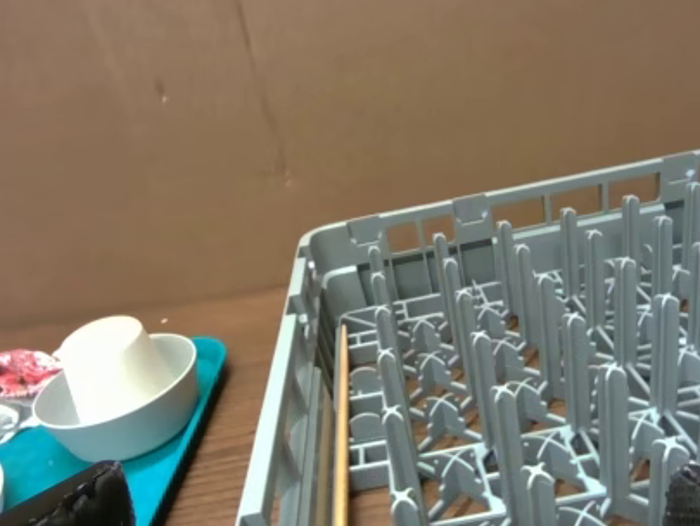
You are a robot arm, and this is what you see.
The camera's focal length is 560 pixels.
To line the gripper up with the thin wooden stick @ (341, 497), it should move 3.2 centimeters to the left and 16.5 centimeters down.
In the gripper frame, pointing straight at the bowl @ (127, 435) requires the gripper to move down.
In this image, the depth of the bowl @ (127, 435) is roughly 39.0 centimeters.
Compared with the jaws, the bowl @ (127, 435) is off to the left.
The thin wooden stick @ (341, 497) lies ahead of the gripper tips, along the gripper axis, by 16.5 centimeters.
